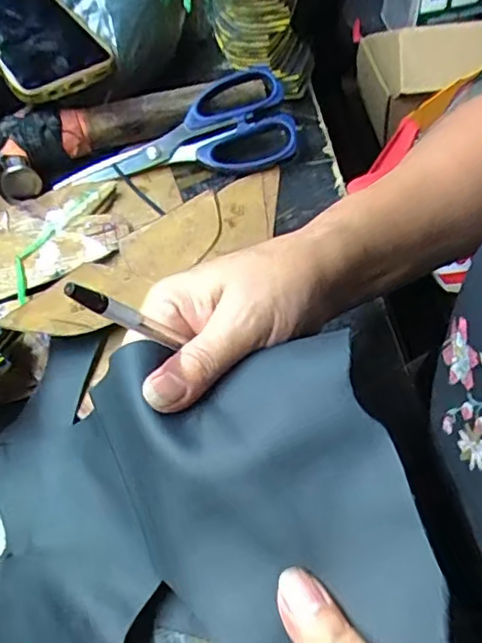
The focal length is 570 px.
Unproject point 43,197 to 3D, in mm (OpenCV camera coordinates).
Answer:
(-152, -93, 455)

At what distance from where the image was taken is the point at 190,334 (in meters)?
0.268

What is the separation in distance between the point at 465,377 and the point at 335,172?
0.821 ft

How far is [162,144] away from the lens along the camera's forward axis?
1.552 feet

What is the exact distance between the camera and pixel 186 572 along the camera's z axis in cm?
22.4

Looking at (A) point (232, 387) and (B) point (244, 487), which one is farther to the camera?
(A) point (232, 387)

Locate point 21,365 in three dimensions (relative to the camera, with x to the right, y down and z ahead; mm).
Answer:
(-137, 28, 353)

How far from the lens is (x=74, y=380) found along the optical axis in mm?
343

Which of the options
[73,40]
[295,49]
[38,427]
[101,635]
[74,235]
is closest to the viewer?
[101,635]

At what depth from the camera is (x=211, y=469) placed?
0.743 feet

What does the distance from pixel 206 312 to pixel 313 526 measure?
108 millimetres

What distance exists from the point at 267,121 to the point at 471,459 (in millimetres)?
318

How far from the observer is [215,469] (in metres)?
0.226

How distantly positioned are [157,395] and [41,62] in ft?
1.118

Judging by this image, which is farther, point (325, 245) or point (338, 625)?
point (325, 245)

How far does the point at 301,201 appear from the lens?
1.480 ft

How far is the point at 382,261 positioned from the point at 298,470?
14.2 centimetres

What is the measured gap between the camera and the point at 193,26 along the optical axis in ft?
1.867

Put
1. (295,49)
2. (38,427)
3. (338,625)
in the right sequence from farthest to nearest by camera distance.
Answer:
(295,49) → (38,427) → (338,625)

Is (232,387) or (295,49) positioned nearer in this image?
(232,387)

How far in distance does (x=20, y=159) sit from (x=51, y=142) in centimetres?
2.9

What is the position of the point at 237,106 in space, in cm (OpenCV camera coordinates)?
(-0.4, -16.5, 48.3)

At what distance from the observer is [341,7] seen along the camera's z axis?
1038 mm
